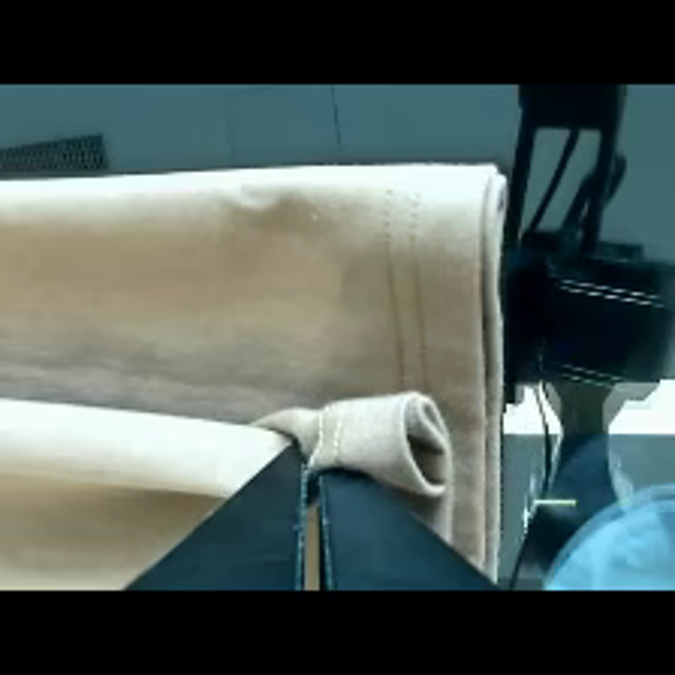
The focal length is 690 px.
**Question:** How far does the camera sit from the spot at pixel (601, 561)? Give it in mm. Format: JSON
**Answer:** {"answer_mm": 187}

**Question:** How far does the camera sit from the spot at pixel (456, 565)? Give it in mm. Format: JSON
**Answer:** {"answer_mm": 105}

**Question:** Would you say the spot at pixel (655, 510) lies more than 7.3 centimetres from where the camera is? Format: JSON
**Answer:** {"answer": true}

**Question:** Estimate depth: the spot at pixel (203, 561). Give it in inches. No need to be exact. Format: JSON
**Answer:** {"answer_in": 4}

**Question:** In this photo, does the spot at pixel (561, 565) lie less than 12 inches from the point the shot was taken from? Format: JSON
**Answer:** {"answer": true}

